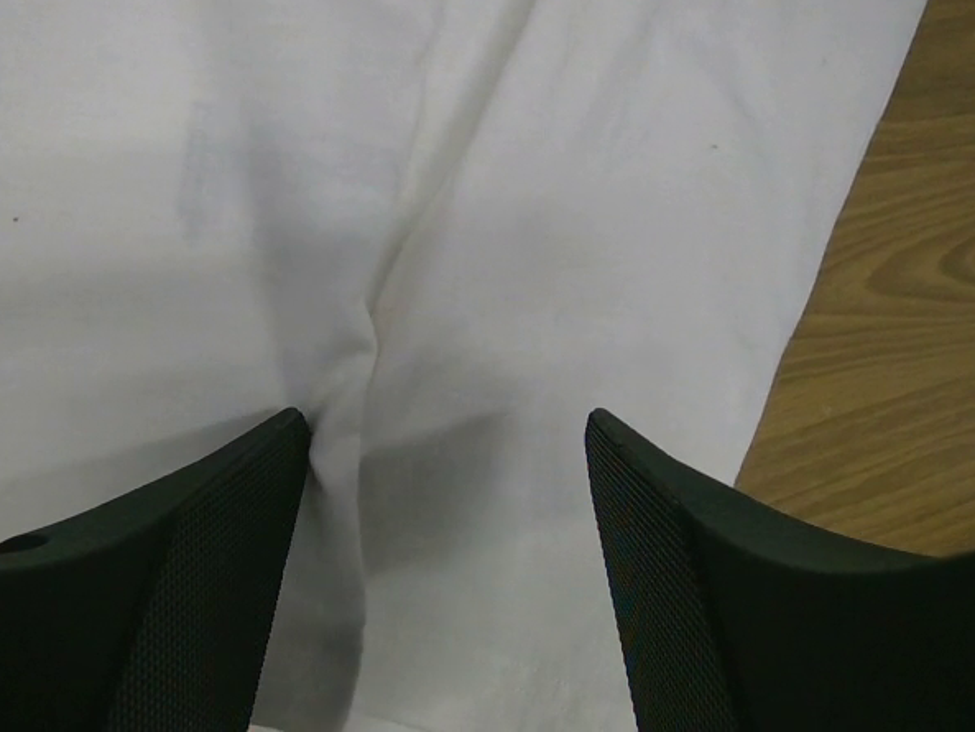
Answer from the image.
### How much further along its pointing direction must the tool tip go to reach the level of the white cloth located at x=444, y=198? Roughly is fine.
5 cm forward.

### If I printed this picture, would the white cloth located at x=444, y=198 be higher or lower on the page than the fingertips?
Higher.

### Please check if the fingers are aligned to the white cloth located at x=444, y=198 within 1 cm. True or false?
False

